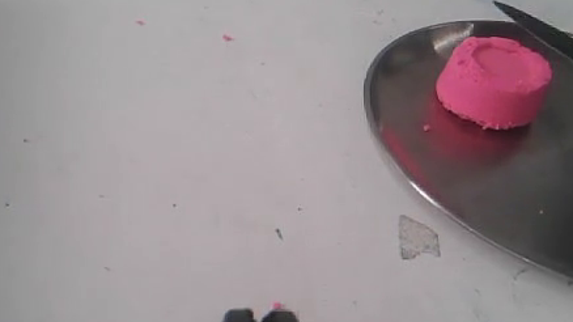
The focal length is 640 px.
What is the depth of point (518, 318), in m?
0.304
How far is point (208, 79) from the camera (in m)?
0.416
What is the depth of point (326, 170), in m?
0.364
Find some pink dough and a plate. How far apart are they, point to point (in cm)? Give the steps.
Pink dough: pixel (493, 80), depth ≈ 39.8 cm
Plate: pixel (569, 191), depth ≈ 37.6 cm
Gap across the image ≈ 7.7 cm
Depth gap = 39.8 - 37.6 = 2.2 cm
Straight-line distance = √(gap across the image² + depth gap²) = √(7.7² + 2.2²) = 8.0 cm
